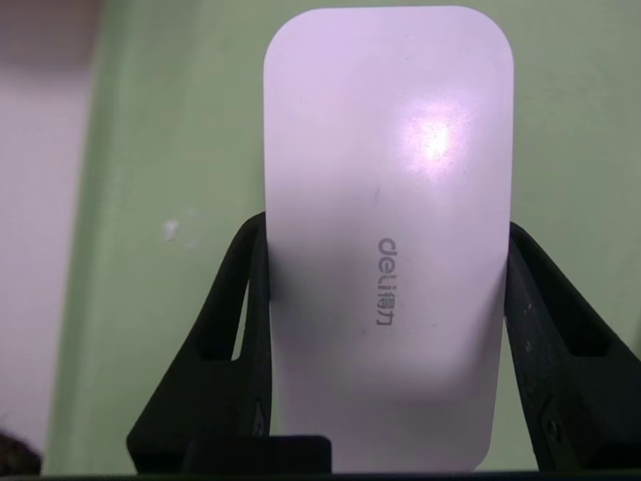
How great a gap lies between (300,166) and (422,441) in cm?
8.4

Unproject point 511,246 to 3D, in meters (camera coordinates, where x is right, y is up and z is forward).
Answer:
(0.050, -0.001, 0.109)

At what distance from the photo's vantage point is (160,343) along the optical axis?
0.748ft

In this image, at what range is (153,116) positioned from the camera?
0.217m

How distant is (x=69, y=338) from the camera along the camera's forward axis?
0.239 metres

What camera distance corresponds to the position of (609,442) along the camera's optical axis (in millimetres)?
62

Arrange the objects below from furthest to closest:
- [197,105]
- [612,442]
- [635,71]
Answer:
[197,105] → [635,71] → [612,442]

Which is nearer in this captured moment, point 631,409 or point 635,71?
point 631,409

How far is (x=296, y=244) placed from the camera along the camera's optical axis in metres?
0.113

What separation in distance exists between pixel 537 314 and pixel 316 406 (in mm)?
66

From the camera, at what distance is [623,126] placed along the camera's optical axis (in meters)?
0.156

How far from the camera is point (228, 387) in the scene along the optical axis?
0.076 meters

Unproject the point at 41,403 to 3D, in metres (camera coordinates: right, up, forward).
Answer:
(-0.163, -0.095, 0.261)

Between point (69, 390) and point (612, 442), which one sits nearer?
point (612, 442)

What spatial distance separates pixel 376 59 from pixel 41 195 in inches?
8.68

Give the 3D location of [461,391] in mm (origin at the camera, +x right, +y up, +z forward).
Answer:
(39, -42, 116)

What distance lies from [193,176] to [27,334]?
145 millimetres

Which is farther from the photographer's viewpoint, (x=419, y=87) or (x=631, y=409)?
(x=419, y=87)

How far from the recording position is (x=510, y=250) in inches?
4.22

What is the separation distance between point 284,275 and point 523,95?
123mm

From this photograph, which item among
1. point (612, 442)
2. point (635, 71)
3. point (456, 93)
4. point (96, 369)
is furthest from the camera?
point (96, 369)

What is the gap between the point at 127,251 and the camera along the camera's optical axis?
229mm

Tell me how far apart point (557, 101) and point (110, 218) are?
21.6 cm
